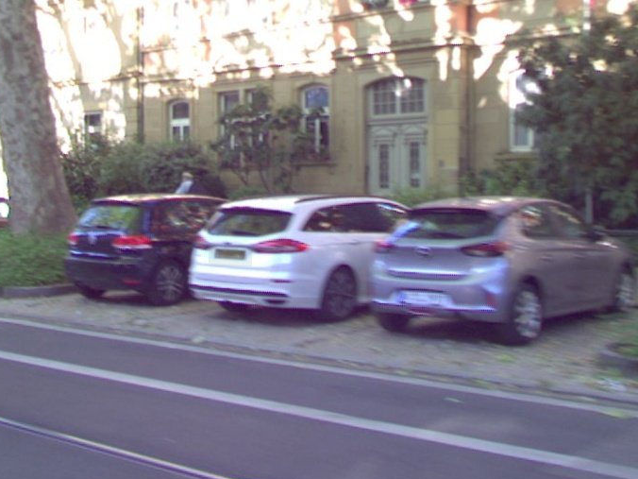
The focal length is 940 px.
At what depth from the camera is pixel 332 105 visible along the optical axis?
79.3 feet

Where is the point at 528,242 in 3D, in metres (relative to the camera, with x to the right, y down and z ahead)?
(2.05, 0.02, 9.57)

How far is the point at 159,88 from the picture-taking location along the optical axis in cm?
2867

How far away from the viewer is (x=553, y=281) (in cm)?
994

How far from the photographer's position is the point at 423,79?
22628 mm

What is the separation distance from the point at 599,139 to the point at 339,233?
725cm

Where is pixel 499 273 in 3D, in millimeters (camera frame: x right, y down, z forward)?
(1728, 307, 9346)

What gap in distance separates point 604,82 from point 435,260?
844 cm

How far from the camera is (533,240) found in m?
9.85

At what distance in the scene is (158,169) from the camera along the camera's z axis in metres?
23.4

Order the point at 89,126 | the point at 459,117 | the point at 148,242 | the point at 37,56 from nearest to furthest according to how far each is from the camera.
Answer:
the point at 148,242 → the point at 37,56 → the point at 459,117 → the point at 89,126

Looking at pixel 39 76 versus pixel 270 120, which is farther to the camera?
pixel 270 120

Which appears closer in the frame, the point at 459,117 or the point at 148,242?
the point at 148,242

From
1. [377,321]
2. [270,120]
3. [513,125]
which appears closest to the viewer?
[377,321]

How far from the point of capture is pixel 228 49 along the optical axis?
26.2 metres

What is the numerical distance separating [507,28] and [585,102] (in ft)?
19.1

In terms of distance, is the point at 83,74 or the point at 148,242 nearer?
the point at 148,242

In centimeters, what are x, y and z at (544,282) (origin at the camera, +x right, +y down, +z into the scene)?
(223, 41, 975)

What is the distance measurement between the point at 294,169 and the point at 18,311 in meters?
13.0

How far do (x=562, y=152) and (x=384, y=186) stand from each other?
7.07 m

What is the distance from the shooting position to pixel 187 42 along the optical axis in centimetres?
2813

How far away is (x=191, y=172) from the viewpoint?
76.0ft

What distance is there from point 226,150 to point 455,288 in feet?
59.6
